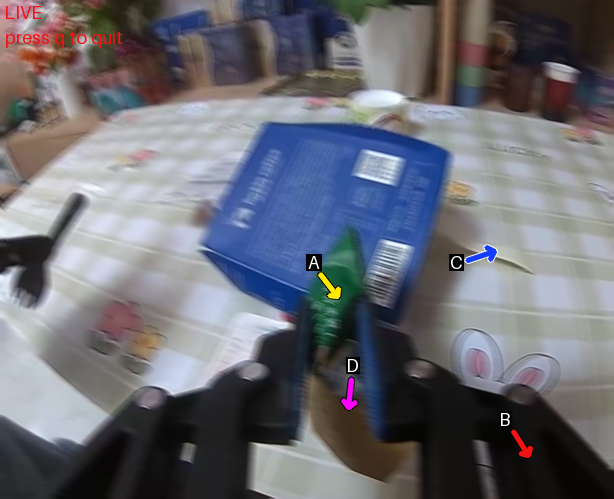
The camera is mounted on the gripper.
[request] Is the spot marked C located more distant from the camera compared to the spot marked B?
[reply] yes
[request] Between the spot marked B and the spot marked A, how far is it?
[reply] 8.1 centimeters
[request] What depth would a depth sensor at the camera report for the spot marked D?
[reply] 9.7 centimeters
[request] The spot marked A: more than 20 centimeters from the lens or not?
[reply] no
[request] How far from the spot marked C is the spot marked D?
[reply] 20.9 centimeters
